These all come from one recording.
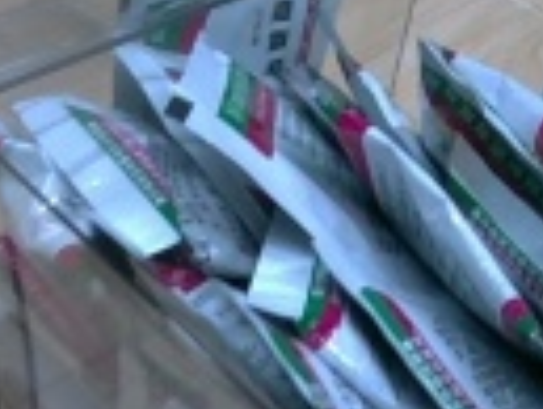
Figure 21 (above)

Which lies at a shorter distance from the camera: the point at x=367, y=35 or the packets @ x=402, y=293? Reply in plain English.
Depth-wise, of the point at x=367, y=35 and the packets @ x=402, y=293, the nearer is the packets @ x=402, y=293.
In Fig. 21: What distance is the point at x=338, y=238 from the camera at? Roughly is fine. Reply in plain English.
From where the picture was taken, the point at x=338, y=238 is about 7 in away.
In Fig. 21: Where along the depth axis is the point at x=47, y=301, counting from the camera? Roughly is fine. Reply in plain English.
The point at x=47, y=301 lies at roughly 8 in from the camera.
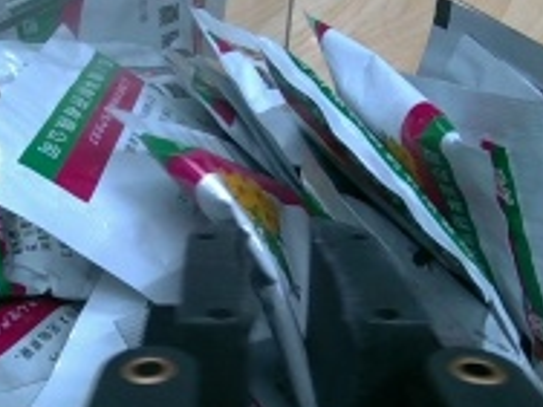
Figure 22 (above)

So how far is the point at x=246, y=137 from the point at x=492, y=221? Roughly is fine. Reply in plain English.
Going straight from the point at x=246, y=137 to the point at x=492, y=221 covers 2 in.
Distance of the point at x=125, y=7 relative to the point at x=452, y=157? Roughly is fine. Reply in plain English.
The distance separating the point at x=452, y=157 and the point at x=125, y=7 is roughly 4 in.
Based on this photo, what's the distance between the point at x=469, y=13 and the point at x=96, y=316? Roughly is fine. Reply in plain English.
From the point at x=469, y=13 to the point at x=96, y=316 it is 4 in.
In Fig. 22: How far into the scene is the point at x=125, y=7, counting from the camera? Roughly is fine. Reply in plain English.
Looking through the camera, the point at x=125, y=7 is about 7 in away.
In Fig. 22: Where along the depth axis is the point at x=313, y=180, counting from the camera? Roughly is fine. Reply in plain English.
The distance between the lens and the point at x=313, y=180 is 5 in.
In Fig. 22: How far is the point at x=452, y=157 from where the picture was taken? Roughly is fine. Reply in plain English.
Judging by eye, the point at x=452, y=157 is 5 in from the camera.
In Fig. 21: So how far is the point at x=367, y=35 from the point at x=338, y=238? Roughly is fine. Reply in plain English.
Going straight from the point at x=367, y=35 to the point at x=338, y=238 covers 4 in.
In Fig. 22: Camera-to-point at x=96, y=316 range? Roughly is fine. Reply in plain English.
Relative to the camera, the point at x=96, y=316 sits at a depth of 4 in.
